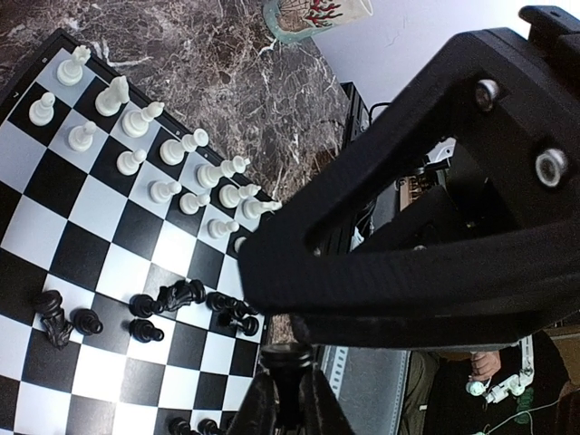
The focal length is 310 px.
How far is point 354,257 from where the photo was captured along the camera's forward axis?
0.053 metres

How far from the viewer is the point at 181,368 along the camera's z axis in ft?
0.645

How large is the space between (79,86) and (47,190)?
7.2cm

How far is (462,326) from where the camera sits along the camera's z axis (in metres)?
0.083

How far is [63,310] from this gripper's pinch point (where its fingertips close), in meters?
0.125

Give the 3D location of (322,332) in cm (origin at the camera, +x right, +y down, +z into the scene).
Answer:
(1.3, 3.6, 9.4)

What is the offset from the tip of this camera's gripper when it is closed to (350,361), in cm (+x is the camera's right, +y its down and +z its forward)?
(10.2, 16.5, 34.6)

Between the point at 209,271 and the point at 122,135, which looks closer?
the point at 122,135

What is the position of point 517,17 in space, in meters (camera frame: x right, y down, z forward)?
(0.456, -0.390, 0.393)

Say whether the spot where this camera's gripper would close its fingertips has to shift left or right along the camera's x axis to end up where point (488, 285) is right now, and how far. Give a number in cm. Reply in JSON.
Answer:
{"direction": "right", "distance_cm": 2.9}

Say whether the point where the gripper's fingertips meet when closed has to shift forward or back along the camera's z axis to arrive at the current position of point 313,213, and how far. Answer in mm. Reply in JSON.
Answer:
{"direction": "back", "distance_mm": 32}

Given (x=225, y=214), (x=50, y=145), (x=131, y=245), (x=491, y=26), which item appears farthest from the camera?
(x=491, y=26)

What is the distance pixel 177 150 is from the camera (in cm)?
20.9

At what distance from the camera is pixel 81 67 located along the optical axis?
0.153 m

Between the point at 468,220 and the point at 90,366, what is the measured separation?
0.674 ft

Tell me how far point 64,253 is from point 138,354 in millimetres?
79

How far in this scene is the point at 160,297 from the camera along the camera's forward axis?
0.192 meters

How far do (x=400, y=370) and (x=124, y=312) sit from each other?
0.689 metres

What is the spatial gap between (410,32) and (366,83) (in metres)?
0.166

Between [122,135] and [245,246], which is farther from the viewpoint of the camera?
[122,135]

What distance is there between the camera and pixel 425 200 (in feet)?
0.364

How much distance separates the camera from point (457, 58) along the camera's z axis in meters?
0.056

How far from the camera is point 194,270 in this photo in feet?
0.731

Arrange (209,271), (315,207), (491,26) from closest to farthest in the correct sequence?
(315,207), (209,271), (491,26)

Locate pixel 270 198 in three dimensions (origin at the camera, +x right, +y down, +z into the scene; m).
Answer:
(-0.012, -0.020, 0.312)

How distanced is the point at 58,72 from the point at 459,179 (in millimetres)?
220

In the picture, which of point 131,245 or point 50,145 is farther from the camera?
point 131,245
